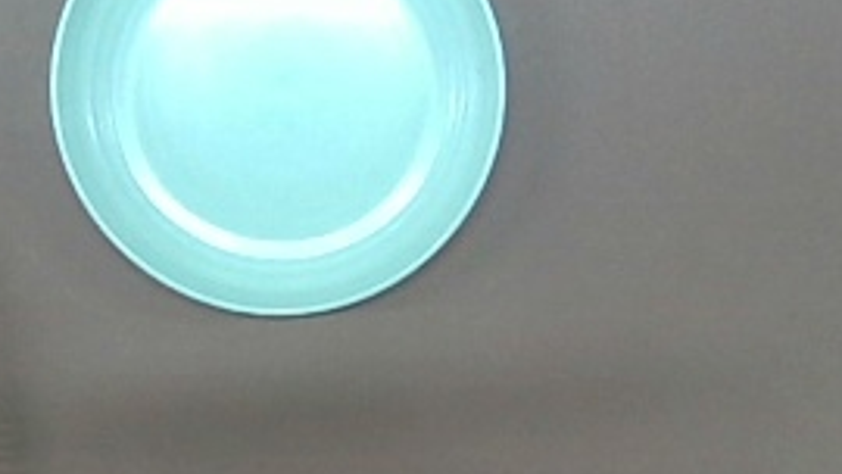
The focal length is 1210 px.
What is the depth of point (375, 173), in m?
0.545
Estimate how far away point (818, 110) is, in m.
0.547
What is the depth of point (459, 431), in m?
0.563
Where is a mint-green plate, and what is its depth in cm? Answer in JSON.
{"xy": [275, 67], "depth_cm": 54.3}
